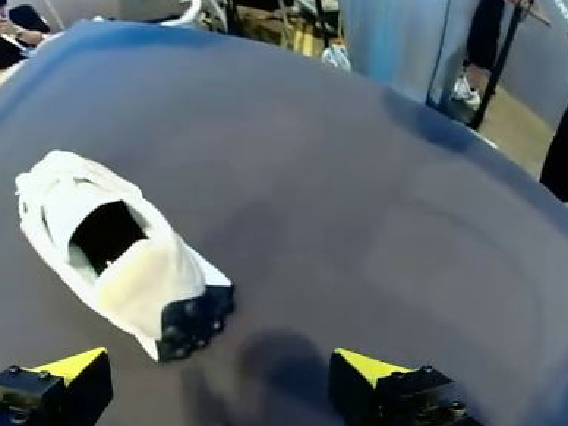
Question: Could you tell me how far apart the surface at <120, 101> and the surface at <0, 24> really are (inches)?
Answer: 62.2 inches

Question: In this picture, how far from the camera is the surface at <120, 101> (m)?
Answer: 0.420 meters

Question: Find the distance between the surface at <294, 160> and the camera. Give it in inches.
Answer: 13.1 inches

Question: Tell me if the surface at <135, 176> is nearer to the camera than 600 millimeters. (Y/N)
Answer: Y

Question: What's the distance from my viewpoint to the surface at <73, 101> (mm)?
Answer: 444 millimeters

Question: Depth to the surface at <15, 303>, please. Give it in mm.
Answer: 250 millimeters

